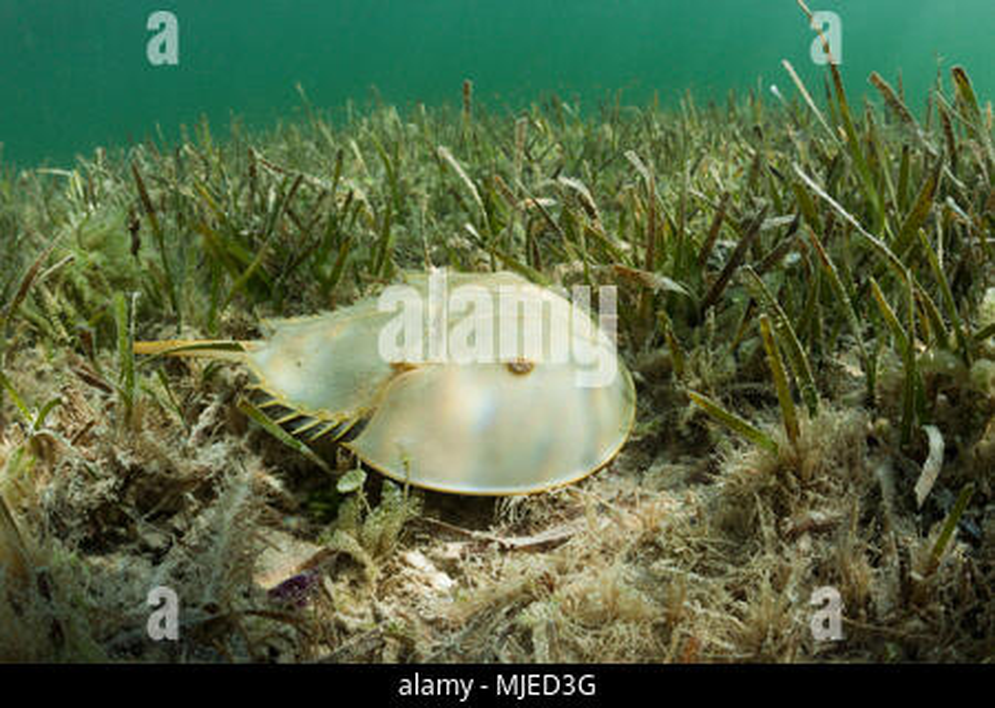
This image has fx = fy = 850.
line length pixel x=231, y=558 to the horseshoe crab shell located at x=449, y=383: 0.17 meters
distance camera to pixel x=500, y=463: 0.53 meters
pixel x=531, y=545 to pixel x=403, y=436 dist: 0.11 meters
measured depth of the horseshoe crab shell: 0.55 meters
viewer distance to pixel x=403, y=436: 0.54 meters
